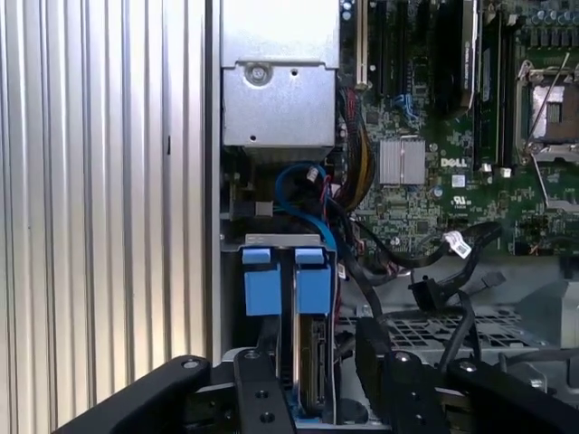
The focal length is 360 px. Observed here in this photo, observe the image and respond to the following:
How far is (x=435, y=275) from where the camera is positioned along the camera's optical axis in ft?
1.201

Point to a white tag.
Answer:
(457,242)

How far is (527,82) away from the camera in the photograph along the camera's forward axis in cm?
34.5

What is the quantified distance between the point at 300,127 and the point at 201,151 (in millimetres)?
193

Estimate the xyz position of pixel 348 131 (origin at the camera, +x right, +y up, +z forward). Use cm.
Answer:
(4.4, 6.8, 27.2)

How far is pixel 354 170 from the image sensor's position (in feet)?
0.887

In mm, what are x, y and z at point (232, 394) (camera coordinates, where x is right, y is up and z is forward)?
(-16, -50, 102)

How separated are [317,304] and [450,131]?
0.237m

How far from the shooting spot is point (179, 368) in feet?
0.335

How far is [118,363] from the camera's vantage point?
0.371 metres

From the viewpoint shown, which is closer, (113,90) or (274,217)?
(274,217)

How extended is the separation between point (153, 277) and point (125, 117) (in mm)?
166

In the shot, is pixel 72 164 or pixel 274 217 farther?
pixel 72 164

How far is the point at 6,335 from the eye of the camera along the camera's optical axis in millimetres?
365

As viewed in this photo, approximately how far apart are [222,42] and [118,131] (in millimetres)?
216

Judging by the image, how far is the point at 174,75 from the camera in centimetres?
36.1

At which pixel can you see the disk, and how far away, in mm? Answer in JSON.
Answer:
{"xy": [312, 363], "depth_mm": 220}

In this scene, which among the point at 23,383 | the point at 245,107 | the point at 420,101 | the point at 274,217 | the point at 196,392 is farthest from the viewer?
the point at 23,383

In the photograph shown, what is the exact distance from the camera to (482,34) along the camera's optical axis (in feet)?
1.085
